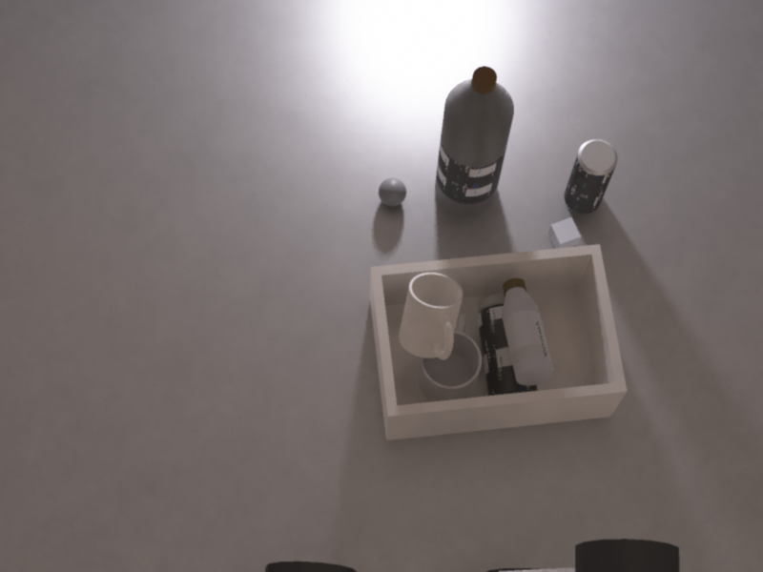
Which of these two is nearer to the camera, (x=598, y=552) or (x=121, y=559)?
(x=598, y=552)

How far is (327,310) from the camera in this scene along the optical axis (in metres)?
1.78

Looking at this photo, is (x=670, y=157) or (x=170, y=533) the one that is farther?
(x=670, y=157)

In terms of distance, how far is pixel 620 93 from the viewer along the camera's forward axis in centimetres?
190.5

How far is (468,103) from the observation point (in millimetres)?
1587

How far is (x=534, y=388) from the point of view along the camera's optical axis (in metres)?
1.69

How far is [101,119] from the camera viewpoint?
1.88 metres

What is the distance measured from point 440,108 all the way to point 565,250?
1.097ft

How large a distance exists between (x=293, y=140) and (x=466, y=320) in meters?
0.37

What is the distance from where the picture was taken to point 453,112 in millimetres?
1612

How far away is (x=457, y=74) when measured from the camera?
1913 mm

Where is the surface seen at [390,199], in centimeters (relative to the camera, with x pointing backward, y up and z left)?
(-180.6, 12.0, -1.3)

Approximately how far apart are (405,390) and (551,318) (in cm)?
22.5

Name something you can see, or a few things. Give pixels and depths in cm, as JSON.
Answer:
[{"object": "can", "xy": [590, 176], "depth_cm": 172.1}]

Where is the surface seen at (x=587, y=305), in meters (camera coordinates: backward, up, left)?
(-1.745, -0.026, -0.276)

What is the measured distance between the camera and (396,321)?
1.77 meters

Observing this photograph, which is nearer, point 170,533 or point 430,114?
point 170,533

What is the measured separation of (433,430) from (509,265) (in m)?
0.24
